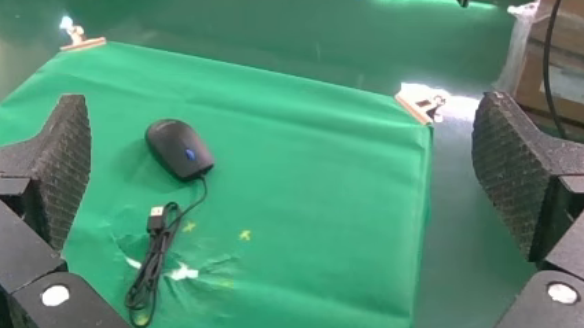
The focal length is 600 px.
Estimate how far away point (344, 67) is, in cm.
239.3
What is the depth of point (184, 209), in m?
0.69
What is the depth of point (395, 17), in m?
2.77
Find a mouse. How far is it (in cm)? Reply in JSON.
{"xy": [177, 147], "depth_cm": 73.2}
